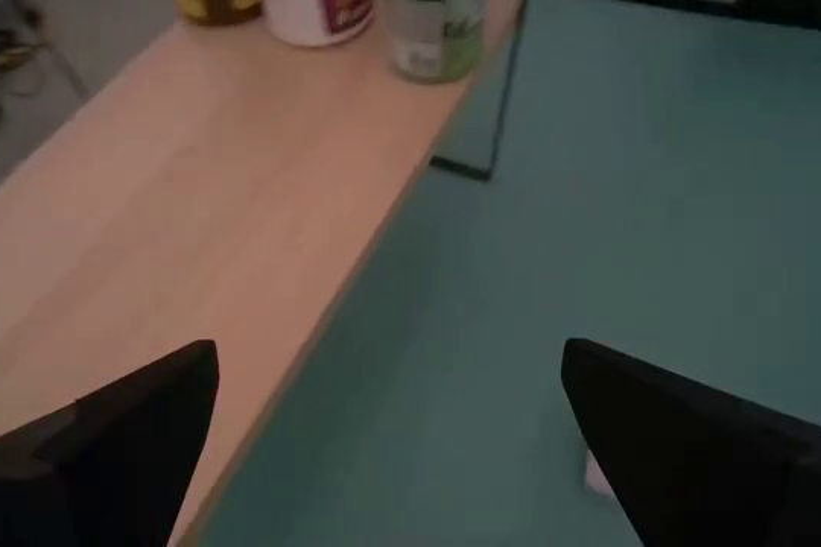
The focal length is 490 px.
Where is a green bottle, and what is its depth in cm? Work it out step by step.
Location: (437, 25)
Opposite edges: (391, 41), (482, 41)
Size in the image = 482 - 391 = 91 px
Actual size ≈ 4.4 cm
Distance from the camera = focal length × actual size / size in the image = 490 × 4.4 / 91 = 23.7 cm
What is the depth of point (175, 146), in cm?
24.9
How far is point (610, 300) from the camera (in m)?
0.329
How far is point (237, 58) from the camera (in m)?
0.279
